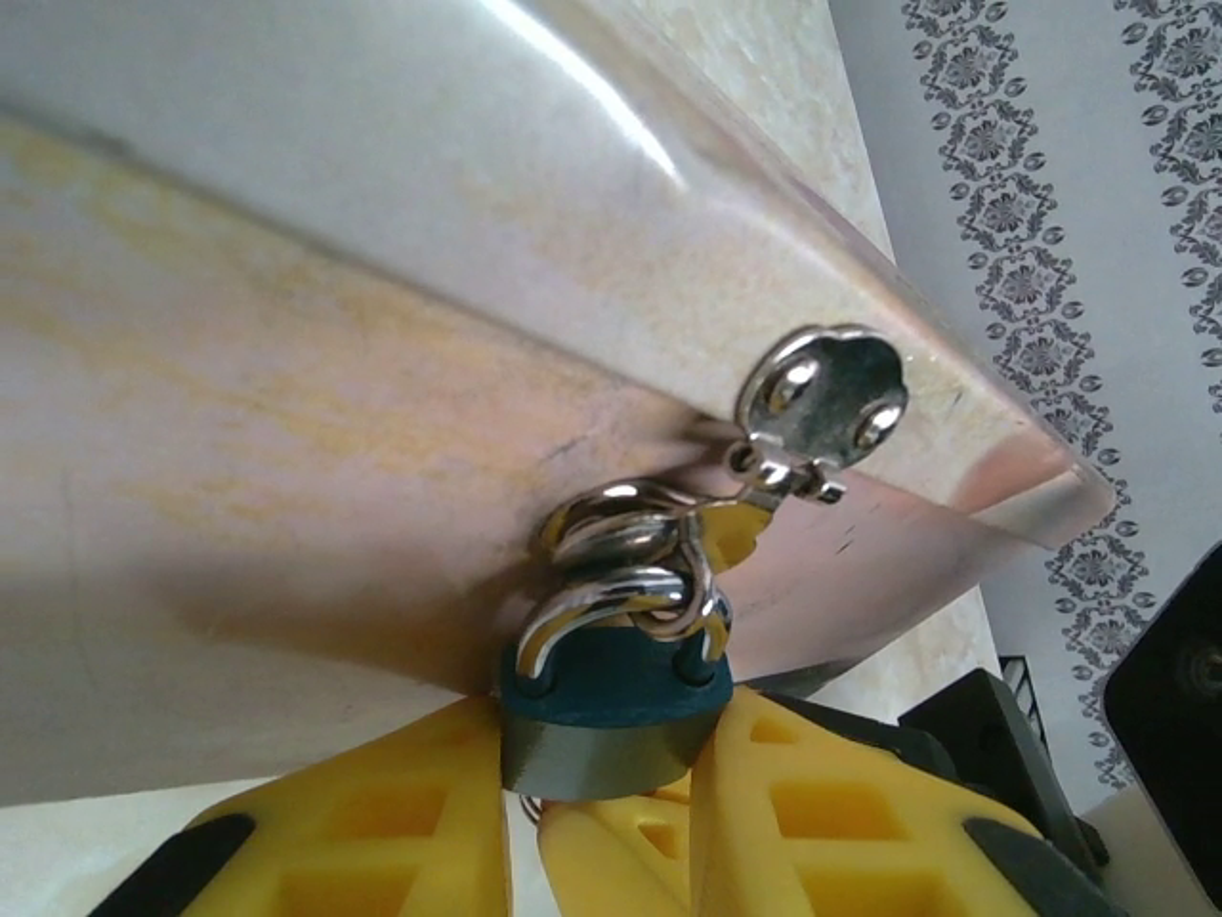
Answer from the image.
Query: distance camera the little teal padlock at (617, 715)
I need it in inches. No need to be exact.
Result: The camera is 3 in from the little teal padlock at (617, 715).
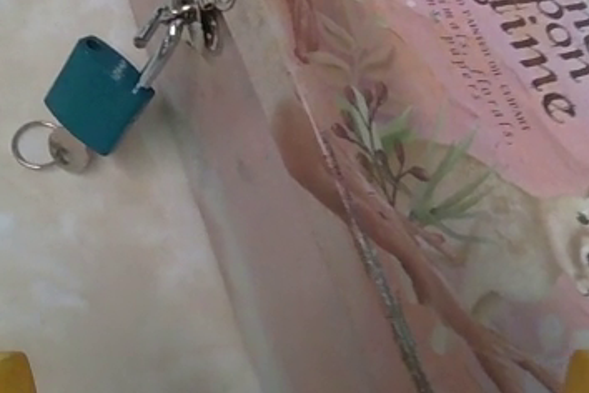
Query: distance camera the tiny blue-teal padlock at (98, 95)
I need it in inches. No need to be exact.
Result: The camera is 7 in from the tiny blue-teal padlock at (98, 95).
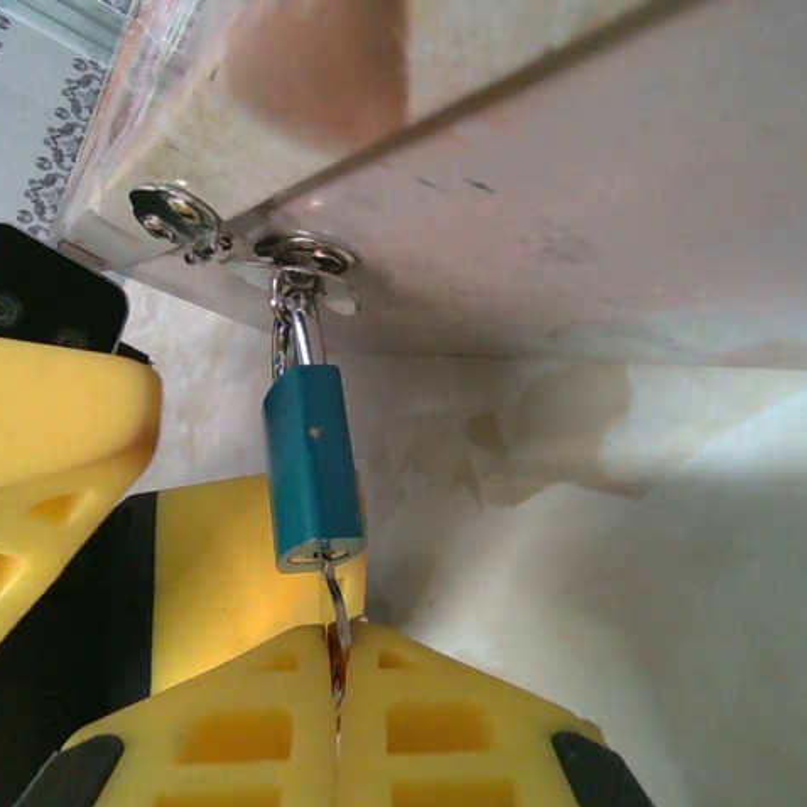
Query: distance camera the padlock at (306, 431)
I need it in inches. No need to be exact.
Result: The camera is 3 in from the padlock at (306, 431).
